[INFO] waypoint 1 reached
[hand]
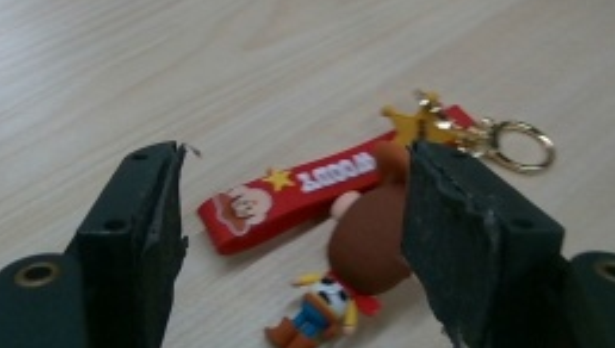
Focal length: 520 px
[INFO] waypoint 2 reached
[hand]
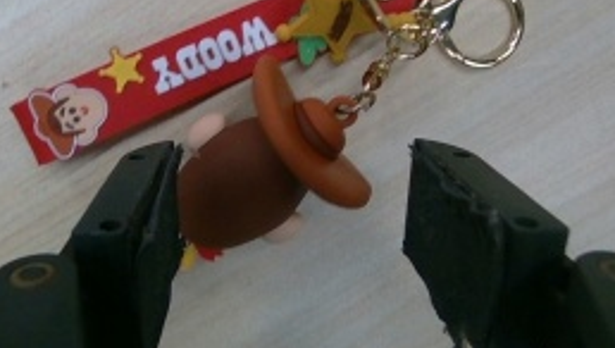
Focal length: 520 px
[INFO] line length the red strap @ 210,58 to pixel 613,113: 11.3 cm.
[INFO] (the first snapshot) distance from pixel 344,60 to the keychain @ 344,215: 9.2 cm.
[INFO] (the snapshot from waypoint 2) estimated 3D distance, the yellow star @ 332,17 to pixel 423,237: 5.5 cm.
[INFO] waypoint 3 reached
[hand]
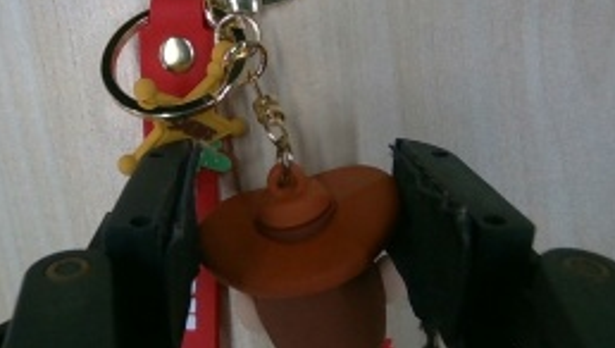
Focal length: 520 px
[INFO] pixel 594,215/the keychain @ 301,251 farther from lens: Pixel 594,215.
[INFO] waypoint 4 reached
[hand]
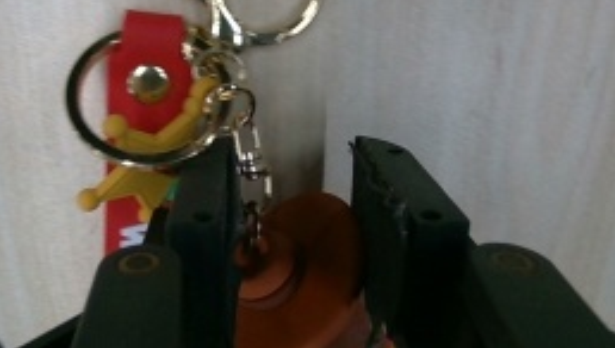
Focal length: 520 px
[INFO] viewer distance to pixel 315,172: 11.8 cm.
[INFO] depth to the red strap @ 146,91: 9.5 cm.
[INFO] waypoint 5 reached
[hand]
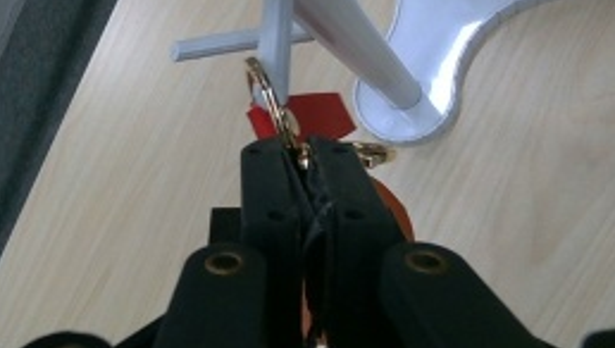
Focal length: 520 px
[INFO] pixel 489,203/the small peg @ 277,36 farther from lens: Pixel 489,203.
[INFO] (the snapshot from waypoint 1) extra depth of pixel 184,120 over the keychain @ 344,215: 4.4 cm.
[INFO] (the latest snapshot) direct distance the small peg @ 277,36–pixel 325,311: 5.9 cm.
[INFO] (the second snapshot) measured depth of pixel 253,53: 12.7 cm.
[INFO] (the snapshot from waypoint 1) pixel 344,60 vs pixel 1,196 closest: Pixel 1,196.
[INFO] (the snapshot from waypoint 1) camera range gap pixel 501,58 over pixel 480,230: 15.2 cm.
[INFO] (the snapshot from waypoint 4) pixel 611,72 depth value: 12.4 cm.
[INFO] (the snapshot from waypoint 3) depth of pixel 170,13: 10.3 cm.
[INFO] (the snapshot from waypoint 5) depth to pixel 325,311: 8.4 cm.
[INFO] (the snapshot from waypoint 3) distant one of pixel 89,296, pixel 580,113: Pixel 580,113.
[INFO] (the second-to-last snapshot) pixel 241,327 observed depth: 8.3 cm.
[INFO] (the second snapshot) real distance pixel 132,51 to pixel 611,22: 12.9 cm.
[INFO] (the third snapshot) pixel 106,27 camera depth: 11.0 cm.
